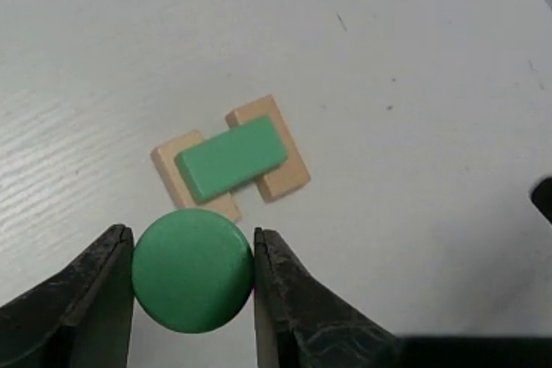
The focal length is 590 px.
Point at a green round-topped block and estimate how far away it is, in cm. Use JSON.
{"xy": [192, 268], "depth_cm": 13.9}
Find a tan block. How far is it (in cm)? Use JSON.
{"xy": [292, 174], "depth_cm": 36.2}
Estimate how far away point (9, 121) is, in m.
0.330
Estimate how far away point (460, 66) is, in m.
0.436
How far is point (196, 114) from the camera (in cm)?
36.5
